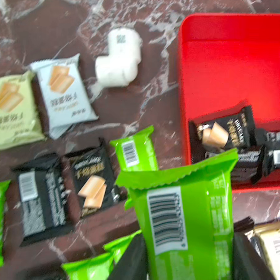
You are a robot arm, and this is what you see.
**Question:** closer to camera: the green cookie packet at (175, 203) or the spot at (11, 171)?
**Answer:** The green cookie packet at (175, 203) is closer.

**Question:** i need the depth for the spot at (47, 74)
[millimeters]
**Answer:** It's roughly 275 millimeters from the lens.

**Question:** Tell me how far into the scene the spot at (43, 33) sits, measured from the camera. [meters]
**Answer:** 0.297 meters from the camera.

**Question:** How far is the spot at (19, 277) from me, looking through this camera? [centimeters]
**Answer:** 27.6 centimeters or so.

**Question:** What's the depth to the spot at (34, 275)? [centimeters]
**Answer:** Depth: 27.4 centimeters.

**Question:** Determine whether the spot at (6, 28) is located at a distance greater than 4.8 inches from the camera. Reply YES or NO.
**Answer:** YES

